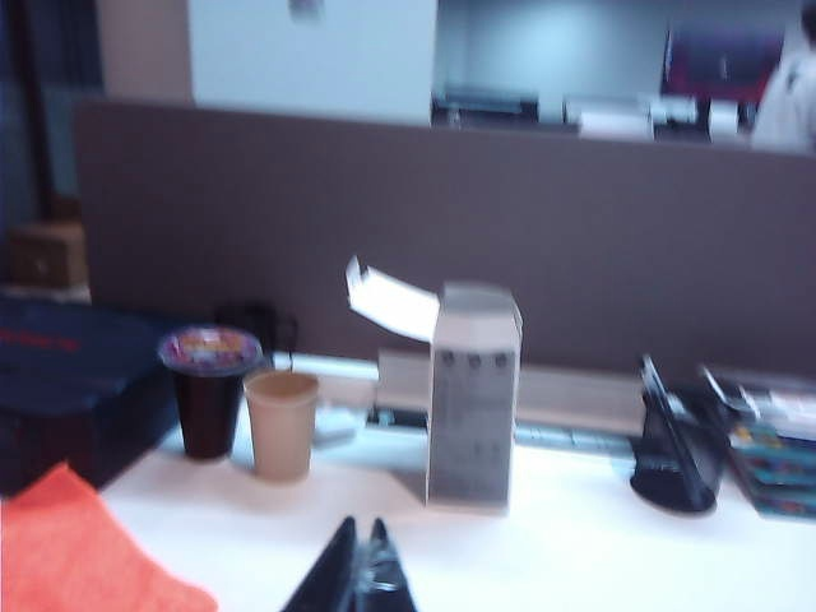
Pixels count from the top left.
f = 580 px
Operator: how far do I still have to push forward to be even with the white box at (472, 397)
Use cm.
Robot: Roughly 34.8 cm.
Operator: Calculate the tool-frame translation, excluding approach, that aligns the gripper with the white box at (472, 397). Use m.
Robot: 0.054 m right, 0.240 m down.
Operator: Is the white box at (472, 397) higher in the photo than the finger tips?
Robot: Yes.
